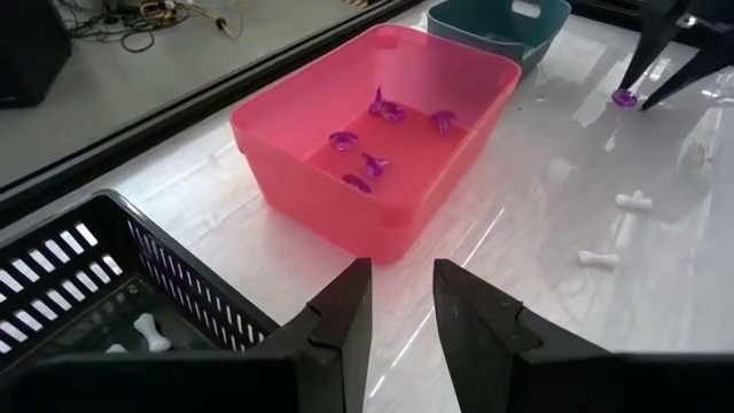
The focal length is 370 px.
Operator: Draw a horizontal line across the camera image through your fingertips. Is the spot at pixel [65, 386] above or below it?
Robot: In the camera image, the spot at pixel [65, 386] is below the fingertips.
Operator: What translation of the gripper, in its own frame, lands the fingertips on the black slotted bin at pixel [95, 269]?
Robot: It's 15.7 cm to the left, 4.1 cm down and 7.6 cm forward in the gripper's frame.
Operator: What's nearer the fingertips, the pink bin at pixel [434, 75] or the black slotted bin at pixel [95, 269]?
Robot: That would be the black slotted bin.
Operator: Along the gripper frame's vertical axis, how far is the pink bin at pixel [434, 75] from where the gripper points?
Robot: For the arm to point straight at the pink bin at pixel [434, 75], its up/down shift in the gripper frame is 5.5 cm up.
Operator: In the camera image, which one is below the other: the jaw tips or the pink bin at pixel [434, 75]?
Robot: The jaw tips appear below the pink bin at pixel [434, 75] in the camera image.
